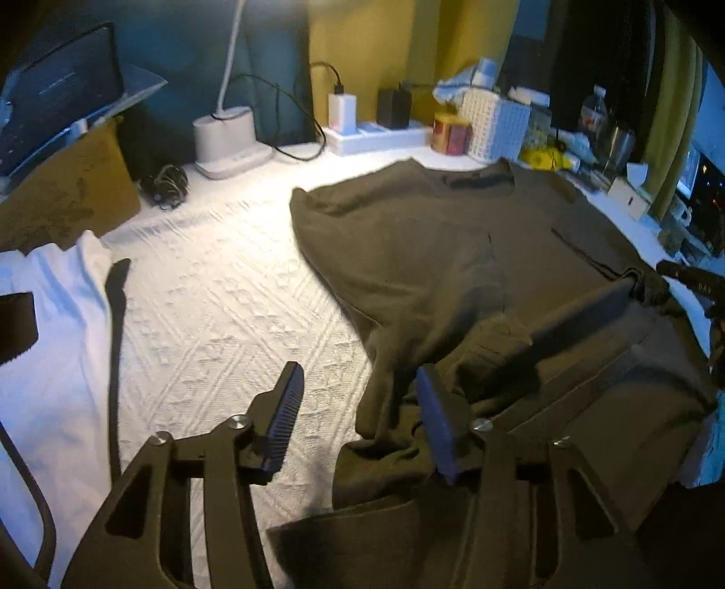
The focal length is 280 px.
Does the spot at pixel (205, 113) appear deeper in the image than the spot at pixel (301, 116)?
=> no
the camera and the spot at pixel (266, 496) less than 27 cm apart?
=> yes
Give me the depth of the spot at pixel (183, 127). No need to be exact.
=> Roughly 28 cm.
